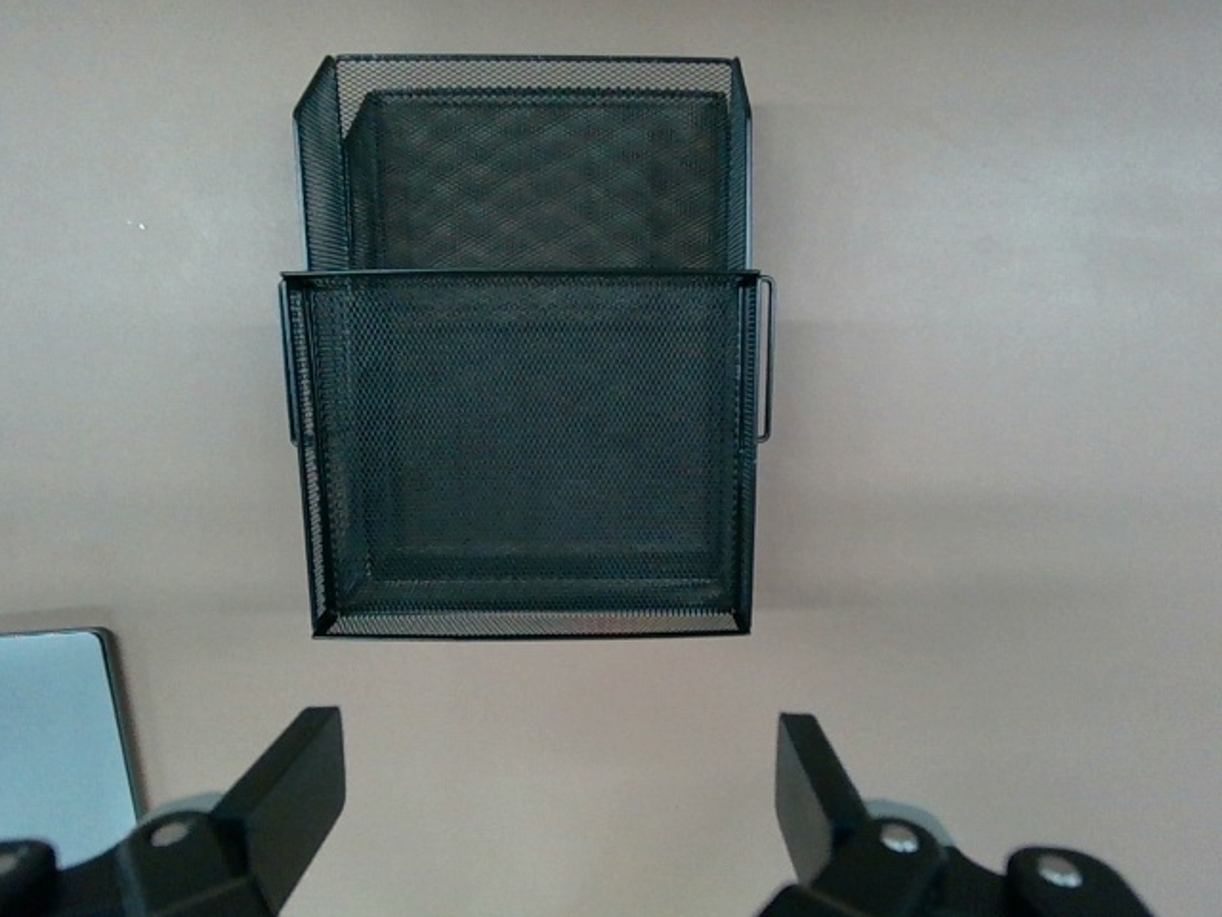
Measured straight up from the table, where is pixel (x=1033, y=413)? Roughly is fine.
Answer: Its height is 0 cm.
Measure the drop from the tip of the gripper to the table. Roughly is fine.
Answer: The tips are 39 cm up.
